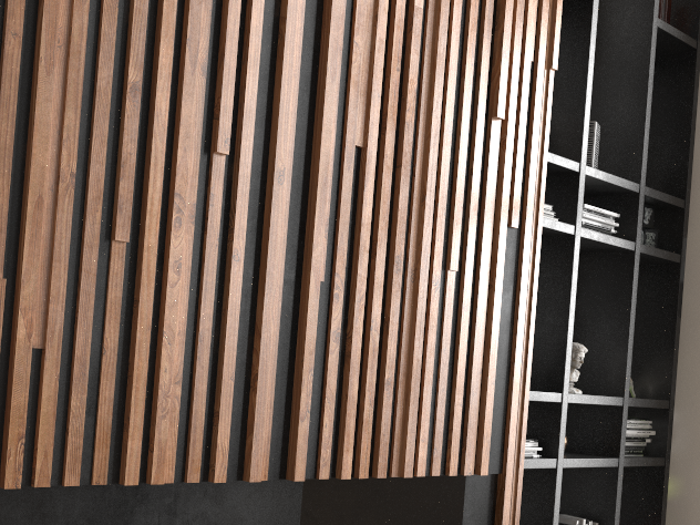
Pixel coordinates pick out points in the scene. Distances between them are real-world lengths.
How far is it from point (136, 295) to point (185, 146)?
441 mm

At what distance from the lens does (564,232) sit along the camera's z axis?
4295 millimetres

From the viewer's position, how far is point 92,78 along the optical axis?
8.46 feet

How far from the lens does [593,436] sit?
4.70 metres

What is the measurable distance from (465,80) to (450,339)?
3.07 ft

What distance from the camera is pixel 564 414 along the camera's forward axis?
4274mm

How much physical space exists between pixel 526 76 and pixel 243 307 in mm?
1619

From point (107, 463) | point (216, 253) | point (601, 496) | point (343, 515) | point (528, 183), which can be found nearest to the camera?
point (107, 463)

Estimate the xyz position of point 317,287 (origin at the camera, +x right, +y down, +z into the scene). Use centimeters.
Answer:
(-10, 8, 304)

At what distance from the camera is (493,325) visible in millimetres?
3662

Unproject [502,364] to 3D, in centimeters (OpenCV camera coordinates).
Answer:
(59, 40, 374)

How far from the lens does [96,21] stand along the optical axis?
102 inches

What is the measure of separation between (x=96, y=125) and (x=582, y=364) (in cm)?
301

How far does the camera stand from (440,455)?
347 cm

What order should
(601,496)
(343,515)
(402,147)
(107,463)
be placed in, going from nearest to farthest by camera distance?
(107,463) → (402,147) → (343,515) → (601,496)

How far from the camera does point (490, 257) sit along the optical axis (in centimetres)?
368

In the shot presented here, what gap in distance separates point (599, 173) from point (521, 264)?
0.92 meters

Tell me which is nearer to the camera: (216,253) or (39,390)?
(39,390)

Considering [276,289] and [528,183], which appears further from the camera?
[528,183]

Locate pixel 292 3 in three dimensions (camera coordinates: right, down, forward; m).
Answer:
(-0.17, -0.77, 3.01)

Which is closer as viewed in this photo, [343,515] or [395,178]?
[395,178]

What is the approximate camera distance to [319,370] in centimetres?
309

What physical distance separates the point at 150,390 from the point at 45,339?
349 mm
